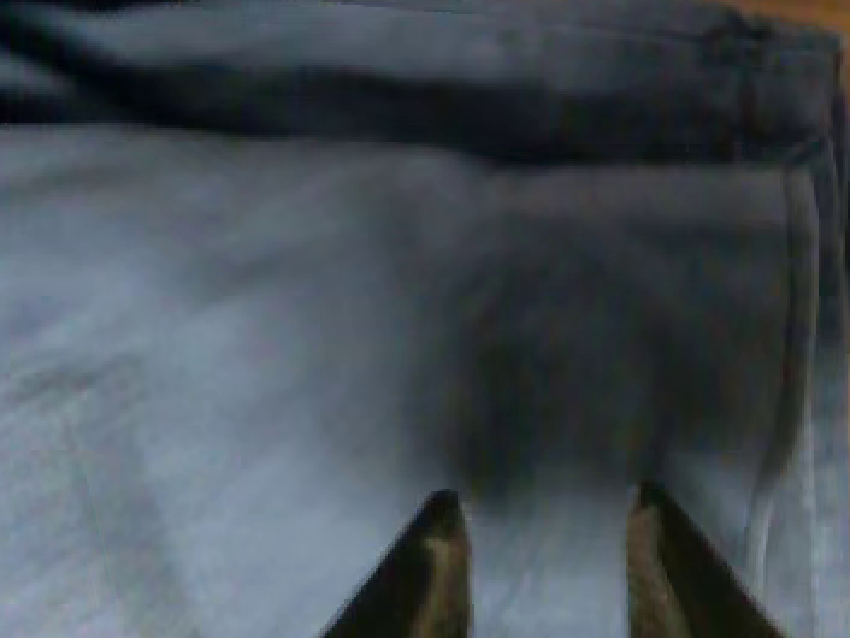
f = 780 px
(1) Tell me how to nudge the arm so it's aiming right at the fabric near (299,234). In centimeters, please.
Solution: 4.2 cm left / 1.9 cm up
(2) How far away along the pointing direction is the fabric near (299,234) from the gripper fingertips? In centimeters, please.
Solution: 5.3 cm
